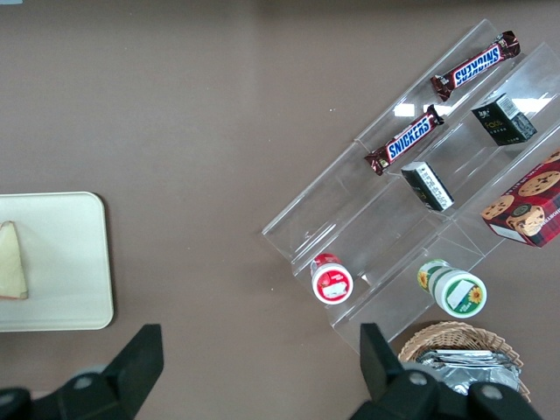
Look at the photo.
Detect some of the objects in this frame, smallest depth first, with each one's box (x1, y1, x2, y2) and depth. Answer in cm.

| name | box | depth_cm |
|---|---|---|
| white green round container | [417, 260, 487, 318] | 37.9 |
| white red round container | [311, 254, 354, 304] | 42.6 |
| small black box | [402, 162, 454, 212] | 45.2 |
| brown chocolate bar | [365, 105, 444, 175] | 52.5 |
| clear plastic tray | [262, 20, 560, 350] | 61.7 |
| wicker basket | [398, 322, 530, 402] | 62.6 |

